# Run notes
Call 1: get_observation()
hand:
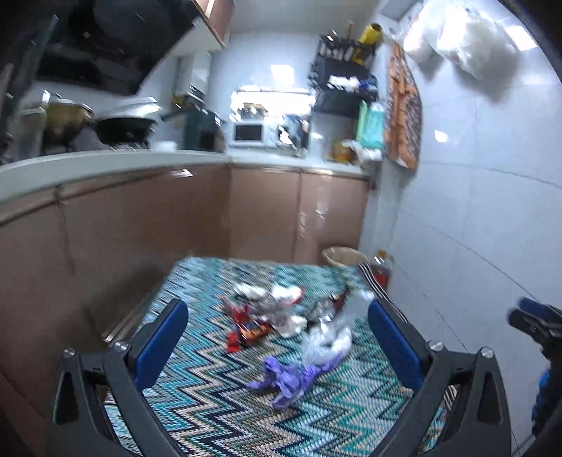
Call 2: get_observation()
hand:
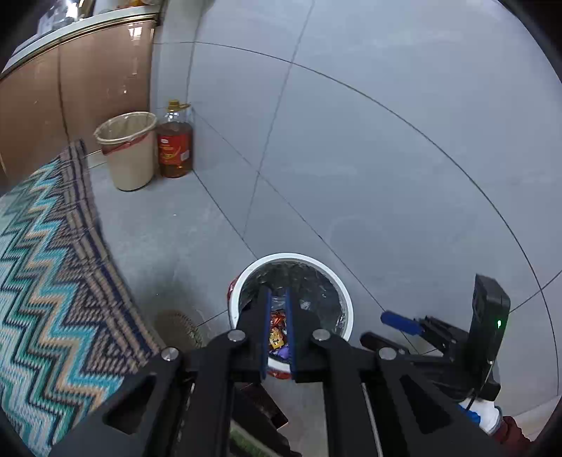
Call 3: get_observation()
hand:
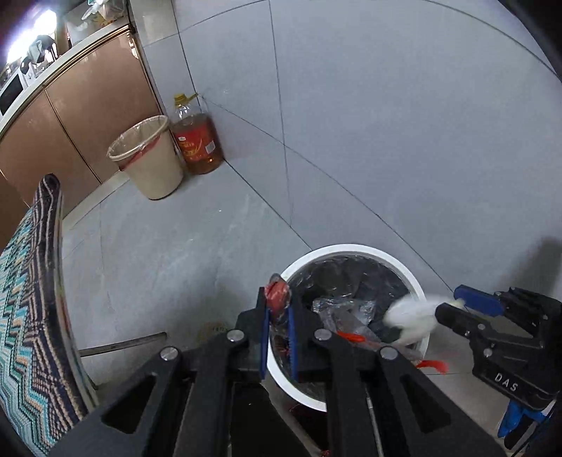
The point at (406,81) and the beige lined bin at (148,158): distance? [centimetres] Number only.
76.7
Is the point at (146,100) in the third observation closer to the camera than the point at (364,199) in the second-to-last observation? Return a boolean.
False
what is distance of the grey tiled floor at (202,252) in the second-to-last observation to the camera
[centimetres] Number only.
71.9
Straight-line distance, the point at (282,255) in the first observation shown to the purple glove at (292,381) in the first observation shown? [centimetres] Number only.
126.2
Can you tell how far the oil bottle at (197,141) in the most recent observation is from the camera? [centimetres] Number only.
72.0
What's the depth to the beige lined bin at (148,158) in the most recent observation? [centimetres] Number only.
62.4
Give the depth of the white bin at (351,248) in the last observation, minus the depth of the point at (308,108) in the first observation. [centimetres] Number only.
-133.5
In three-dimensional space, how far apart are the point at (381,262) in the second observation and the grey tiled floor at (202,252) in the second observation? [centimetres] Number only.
57.7
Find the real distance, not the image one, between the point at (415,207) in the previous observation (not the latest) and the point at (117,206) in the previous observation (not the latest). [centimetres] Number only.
98.2
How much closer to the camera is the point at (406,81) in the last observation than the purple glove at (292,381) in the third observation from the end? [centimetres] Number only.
9.6
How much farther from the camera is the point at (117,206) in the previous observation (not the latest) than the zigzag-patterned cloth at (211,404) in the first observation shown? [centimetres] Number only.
48.2
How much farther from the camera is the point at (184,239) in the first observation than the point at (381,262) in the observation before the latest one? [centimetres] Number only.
40.5
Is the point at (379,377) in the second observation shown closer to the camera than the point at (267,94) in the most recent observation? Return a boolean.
True
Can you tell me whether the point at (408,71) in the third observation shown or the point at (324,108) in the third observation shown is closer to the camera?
point at (408,71) in the third observation shown
